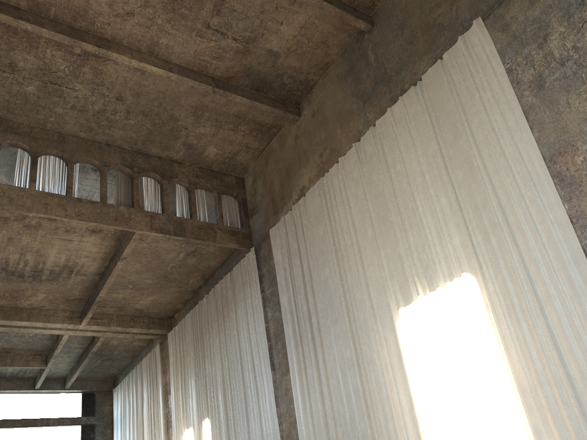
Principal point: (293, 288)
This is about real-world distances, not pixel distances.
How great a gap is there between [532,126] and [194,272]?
12387 mm

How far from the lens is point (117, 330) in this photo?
20.3m

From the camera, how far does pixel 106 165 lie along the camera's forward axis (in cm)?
1422

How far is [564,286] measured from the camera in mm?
7252

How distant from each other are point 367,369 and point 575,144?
5612 mm

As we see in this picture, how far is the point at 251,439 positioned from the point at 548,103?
429 inches

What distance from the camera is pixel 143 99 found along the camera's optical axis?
13.3m

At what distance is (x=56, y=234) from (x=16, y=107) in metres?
3.46

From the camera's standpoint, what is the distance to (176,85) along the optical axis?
13.0 meters

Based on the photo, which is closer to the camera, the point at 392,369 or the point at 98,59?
the point at 392,369

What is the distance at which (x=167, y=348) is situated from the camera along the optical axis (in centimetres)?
2146

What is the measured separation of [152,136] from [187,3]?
4.36 meters

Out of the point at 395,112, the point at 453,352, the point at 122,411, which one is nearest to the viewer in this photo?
the point at 453,352

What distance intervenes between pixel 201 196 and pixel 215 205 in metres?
0.53

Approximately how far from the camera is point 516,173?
26.6 feet

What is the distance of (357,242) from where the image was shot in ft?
36.9

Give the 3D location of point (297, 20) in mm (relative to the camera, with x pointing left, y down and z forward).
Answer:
(-101, -6280, 11835)

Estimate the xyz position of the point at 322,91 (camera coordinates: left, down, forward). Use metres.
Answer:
(-0.77, -5.24, 13.42)

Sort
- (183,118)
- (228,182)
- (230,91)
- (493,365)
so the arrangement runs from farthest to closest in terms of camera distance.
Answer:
(228,182) → (183,118) → (230,91) → (493,365)

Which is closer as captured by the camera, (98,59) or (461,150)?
(461,150)

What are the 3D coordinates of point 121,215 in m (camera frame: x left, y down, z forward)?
(4.70, -1.98, 13.79)

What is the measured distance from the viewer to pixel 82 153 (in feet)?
45.8

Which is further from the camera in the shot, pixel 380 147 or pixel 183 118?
pixel 183 118
